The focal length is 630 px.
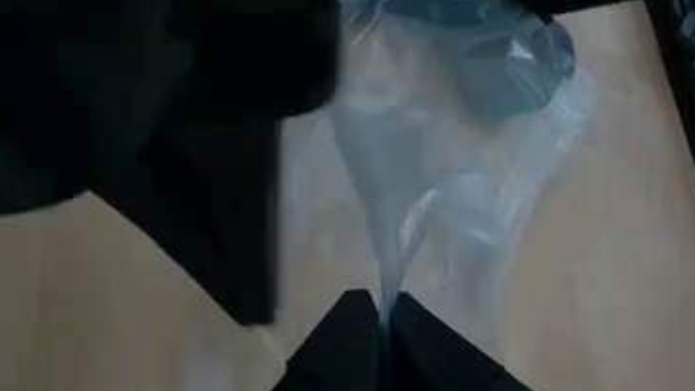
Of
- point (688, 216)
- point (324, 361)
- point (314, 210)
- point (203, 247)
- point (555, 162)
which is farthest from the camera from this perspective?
point (688, 216)

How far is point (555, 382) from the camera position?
12.09 inches

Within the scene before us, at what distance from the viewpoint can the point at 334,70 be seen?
106mm

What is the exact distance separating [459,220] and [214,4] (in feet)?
0.749

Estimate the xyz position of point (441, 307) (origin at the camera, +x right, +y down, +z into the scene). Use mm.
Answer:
(43, 52, 294)

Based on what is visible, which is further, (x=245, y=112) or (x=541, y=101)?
(x=541, y=101)

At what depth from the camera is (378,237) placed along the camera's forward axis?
29.3cm

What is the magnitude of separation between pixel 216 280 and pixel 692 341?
31.6cm

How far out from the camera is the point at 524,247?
1.084 feet

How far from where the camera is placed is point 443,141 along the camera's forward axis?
33.3 cm

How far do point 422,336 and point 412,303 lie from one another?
0.52 inches

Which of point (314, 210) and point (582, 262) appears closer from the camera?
point (314, 210)

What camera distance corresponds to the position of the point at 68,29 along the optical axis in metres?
0.052

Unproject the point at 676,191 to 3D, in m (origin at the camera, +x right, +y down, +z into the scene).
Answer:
(0.205, -0.002, 0.403)

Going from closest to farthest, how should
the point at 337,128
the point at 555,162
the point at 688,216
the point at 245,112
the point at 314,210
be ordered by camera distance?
the point at 245,112
the point at 314,210
the point at 337,128
the point at 555,162
the point at 688,216

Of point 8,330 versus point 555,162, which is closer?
point 8,330

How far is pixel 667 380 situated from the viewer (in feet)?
1.117

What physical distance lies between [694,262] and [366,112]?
0.225 meters

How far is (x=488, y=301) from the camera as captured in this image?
30.7cm

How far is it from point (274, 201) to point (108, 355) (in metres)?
0.127

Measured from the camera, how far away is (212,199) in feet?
0.432

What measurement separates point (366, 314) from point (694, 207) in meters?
0.380

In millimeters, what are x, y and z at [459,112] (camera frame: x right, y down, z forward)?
(60, -45, 346)
